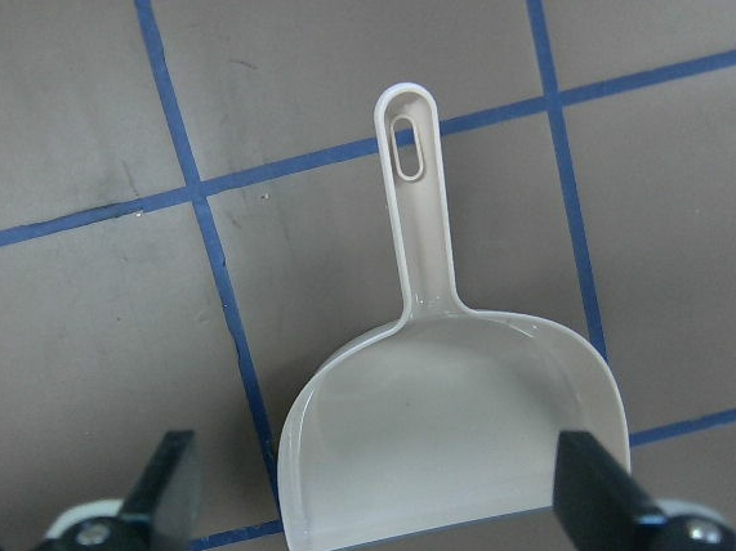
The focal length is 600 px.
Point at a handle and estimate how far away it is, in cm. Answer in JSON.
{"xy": [414, 179], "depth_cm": 39.1}
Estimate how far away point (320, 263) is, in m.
0.399
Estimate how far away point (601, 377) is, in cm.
39.9
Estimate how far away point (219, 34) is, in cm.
38.1
